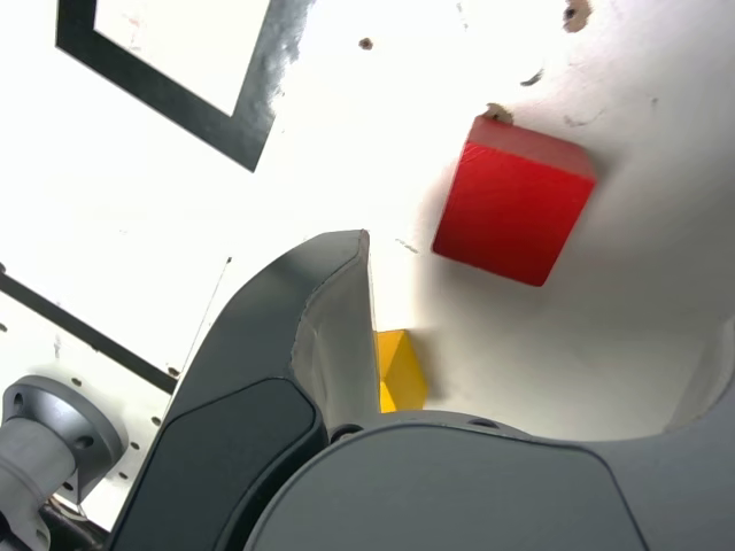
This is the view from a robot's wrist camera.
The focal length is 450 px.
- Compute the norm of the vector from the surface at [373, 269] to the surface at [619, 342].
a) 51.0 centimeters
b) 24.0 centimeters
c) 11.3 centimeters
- c) 11.3 centimeters
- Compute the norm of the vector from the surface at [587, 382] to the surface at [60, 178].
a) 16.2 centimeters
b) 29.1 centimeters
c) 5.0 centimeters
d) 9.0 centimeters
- b) 29.1 centimeters
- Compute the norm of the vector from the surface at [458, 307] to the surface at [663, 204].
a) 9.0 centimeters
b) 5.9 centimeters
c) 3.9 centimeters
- a) 9.0 centimeters
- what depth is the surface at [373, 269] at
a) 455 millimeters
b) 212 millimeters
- b) 212 millimeters
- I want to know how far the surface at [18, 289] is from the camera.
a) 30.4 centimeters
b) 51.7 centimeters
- a) 30.4 centimeters
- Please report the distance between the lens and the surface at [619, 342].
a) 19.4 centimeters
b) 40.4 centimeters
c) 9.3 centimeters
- a) 19.4 centimeters
